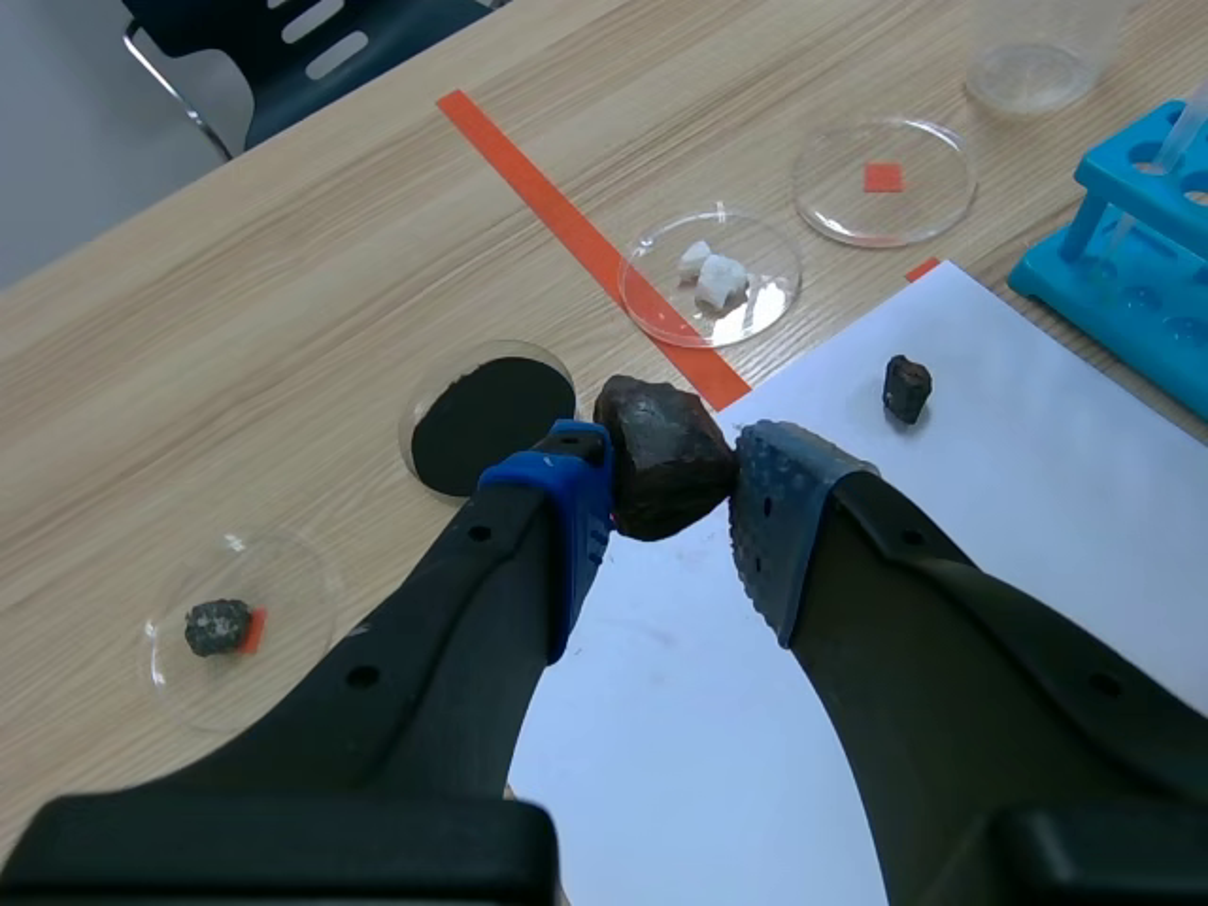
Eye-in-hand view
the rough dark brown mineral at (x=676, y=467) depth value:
137 millimeters
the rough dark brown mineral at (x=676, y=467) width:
21 millimeters
